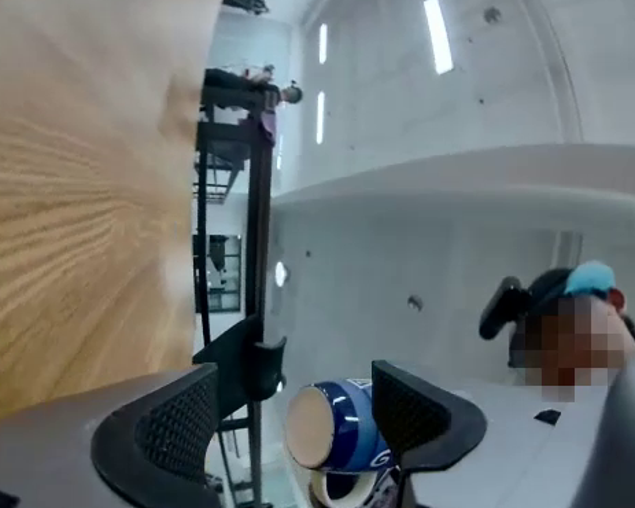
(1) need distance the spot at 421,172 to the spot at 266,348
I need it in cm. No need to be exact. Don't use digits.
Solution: one hundred fifty-eight centimetres
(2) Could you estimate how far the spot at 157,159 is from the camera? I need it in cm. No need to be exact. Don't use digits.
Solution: twenty centimetres
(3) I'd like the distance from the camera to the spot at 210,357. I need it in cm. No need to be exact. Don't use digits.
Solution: fifty-two centimetres
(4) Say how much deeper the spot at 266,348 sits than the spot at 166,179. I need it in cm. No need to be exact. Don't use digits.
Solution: forty-one centimetres
